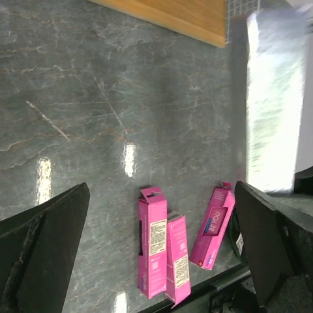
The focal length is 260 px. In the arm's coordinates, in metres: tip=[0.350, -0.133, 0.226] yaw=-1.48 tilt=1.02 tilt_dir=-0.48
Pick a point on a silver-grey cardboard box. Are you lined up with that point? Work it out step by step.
Silver-grey cardboard box: pixel (276, 97)
Going straight down, the gripper lands at: (46, 161)
Gap right in the picture: about 0.096 m
Gap up in the picture: about 0.060 m
Picture right, in the arm's axes = (cos(yaw), sin(yaw)) = (cos(-1.48), sin(-1.48)) = (0.091, -0.996)
Picture up, in the arm's axes = (-sin(yaw), cos(yaw)) = (0.996, 0.091)
Move = gap right * picture right + gap up * picture up = 0.096 * (0.091, -0.996) + 0.060 * (0.996, 0.091) = (0.068, -0.090) m
Target = tip + move = (0.350, -0.133) + (0.068, -0.090) = (0.418, -0.223) m
Length of the move = sqrt(0.068^2 + (-0.090)^2) = 0.113 m
Lined up (within 0.02 m)? 0.113 >= 0.02, so no
